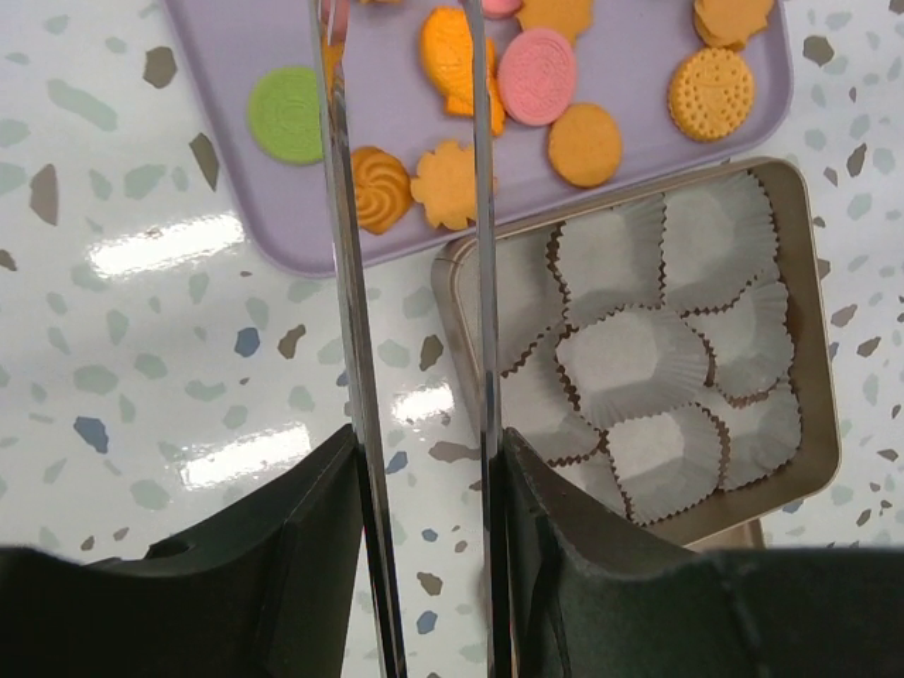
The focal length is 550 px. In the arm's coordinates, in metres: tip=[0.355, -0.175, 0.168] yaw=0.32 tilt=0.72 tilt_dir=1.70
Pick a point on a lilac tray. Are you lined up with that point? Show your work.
Lilac tray: at (290, 212)
Where the gripper would land if lowered vertically: (393, 350)
Error right in the image ≈ -0.051 m
Error up in the image ≈ 0.071 m
Image right, in the arm's axes = (cos(yaw), sin(yaw)) = (cos(0.32), sin(0.32)) = (0.949, 0.315)
Image up, in the arm's axes = (-sin(yaw), cos(yaw)) = (-0.315, 0.949)
Move = error right · image right + error up · image up = -0.051 · (0.949, 0.315) + 0.071 · (-0.315, 0.949) = (-0.071, 0.051) m
Target = tip + move = (0.355, -0.175) + (-0.071, 0.051) = (0.284, -0.124) m
Distance to move = √((-0.071)² + 0.051²) = 0.087 m
Lined up (within 0.02 m)? 0.087 ≥ 0.02, so no
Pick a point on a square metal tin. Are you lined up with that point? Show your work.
Square metal tin: at (817, 325)
Where the gripper would land if lowered vertically: (393, 350)
Error right in the image ≈ 0.218 m
Error up in the image ≈ 0.017 m
Image right, in the arm's axes = (cos(yaw), sin(yaw)) = (cos(0.32), sin(0.32)) = (0.949, 0.315)
Image up, in the arm's axes = (-sin(yaw), cos(yaw)) = (-0.315, 0.949)
Move = error right · image right + error up · image up = 0.218 · (0.949, 0.315) + 0.017 · (-0.315, 0.949) = (0.202, 0.085) m
Target = tip + move = (0.355, -0.175) + (0.202, 0.085) = (0.557, -0.090) m
Distance to move = √(0.202² + 0.085²) = 0.219 m
Lined up (within 0.02 m)? 0.219 ≥ 0.02, so no
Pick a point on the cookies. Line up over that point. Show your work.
Cookies: at (537, 76)
Where the gripper would land if lowered vertically: (393, 350)
Error right in the image ≈ 0.070 m
Error up in the image ≈ 0.138 m
Image right, in the arm's axes = (cos(yaw), sin(yaw)) = (cos(0.32), sin(0.32)) = (0.949, 0.315)
Image up, in the arm's axes = (-sin(yaw), cos(yaw)) = (-0.315, 0.949)
Move = error right · image right + error up · image up = 0.070 · (0.949, 0.315) + 0.138 · (-0.315, 0.949) = (0.023, 0.153) m
Target = tip + move = (0.355, -0.175) + (0.023, 0.153) = (0.378, -0.022) m
Distance to move = √(0.023² + 0.153²) = 0.155 m
Lined up to begin with (within 0.02 m)? 0.155 ≥ 0.02, so no
